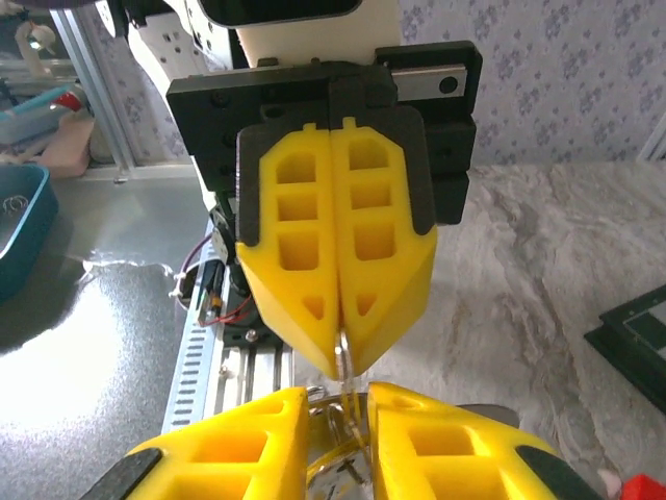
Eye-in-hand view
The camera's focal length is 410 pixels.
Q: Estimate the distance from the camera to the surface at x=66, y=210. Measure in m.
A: 0.645
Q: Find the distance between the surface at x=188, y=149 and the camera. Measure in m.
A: 0.139
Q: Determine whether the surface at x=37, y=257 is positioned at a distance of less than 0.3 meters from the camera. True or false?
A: false
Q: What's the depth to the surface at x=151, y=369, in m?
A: 0.450
